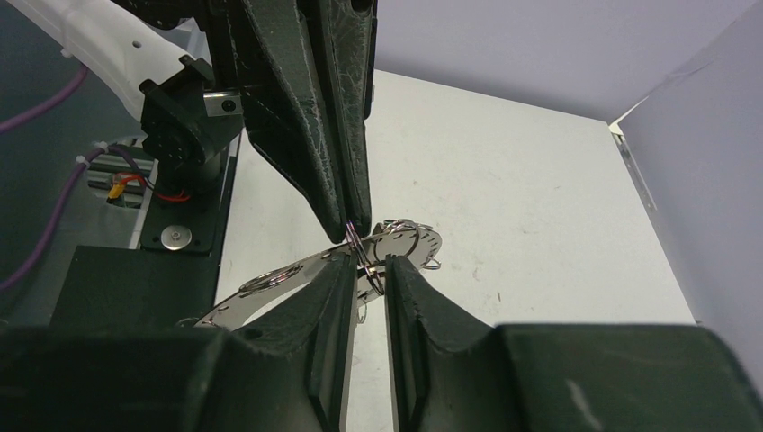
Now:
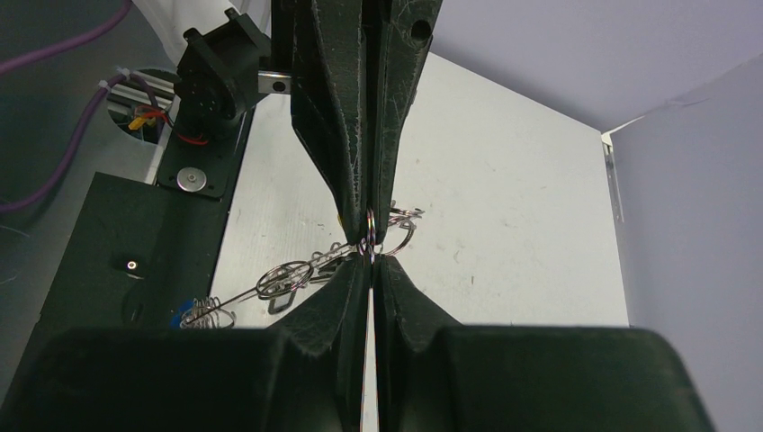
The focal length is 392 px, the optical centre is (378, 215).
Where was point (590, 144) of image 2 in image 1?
[599, 136]
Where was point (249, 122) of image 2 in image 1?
[232, 173]
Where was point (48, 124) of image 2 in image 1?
[27, 206]
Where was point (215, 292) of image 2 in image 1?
hidden
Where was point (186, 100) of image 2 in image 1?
[158, 157]
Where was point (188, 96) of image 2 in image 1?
[157, 151]
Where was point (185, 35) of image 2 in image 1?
[141, 87]
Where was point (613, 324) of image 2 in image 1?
[675, 322]
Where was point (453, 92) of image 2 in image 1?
[441, 110]
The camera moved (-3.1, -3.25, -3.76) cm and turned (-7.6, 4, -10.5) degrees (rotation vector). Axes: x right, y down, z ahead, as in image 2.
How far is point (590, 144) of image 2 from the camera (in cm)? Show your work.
In image 1: (599, 136)
Lens distortion: small
Corrected for the turn = (599, 136) rotated by (7.6, -4, 10.5) degrees = (585, 124)
Shift in y = 124 − 144 = -20 px
Pixels from centre = 124 − 215 = -91 px
Depth = (focal length × move down − pixels from centre × move ahead) ÷ shift = (392 × (-3.25) − (-91) × (-3.76)) ÷ (-20) = (-1274 − 342.16) ÷ (-20) = -1616.16 ÷ (-20) = 80.8 cm
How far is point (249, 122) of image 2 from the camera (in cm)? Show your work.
In image 1: (232, 173)
Lens distortion: small
Corrected for the turn = (232, 173) rotated by (7.6, -4, 10.5) degrees = (211, 87)
Shift in x = 211 − 249 = -38 px
Pixels from centre = 211 − 378 = -167 px
Depth = (focal length × move right − pixels from centre × move ahead) ÷ shift = (392 × (-3.1) − (-167) × (-3.76)) ÷ (-38) = (-1215.2 − 627.92) ÷ (-38) = -1843.12 ÷ (-38) = 48.5 cm
